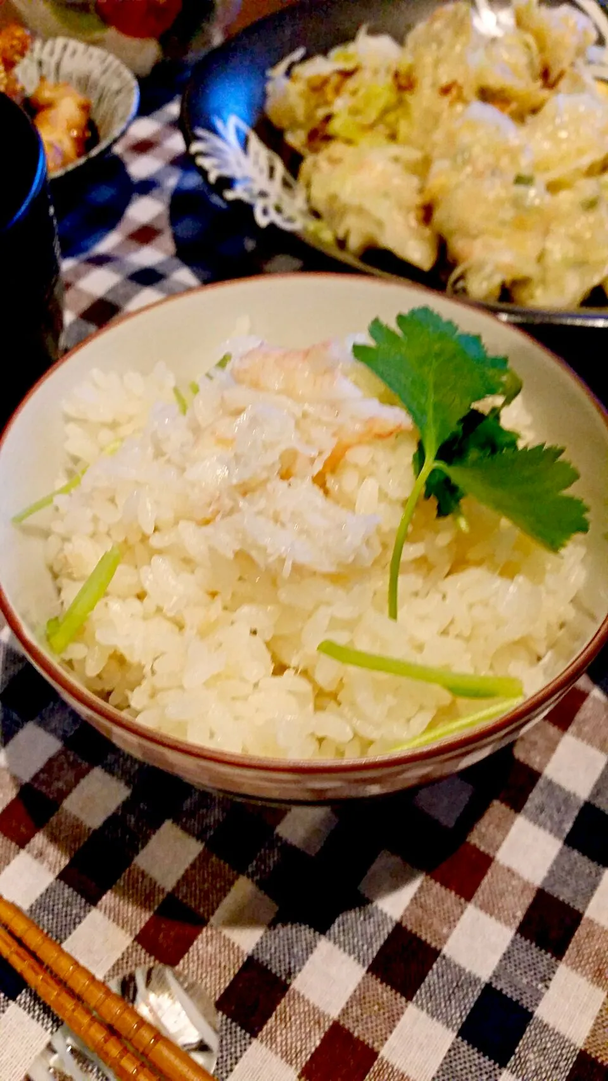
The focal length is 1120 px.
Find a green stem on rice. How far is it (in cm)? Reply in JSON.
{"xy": [427, 674], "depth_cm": 20.5}
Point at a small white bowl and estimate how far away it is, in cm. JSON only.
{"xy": [88, 83], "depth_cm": 37.7}
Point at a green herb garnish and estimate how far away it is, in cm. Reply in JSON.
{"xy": [467, 434], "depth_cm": 22.6}
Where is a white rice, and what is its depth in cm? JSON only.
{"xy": [285, 572], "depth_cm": 21.0}
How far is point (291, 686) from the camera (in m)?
0.209
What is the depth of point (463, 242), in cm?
31.2
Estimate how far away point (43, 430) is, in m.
0.235
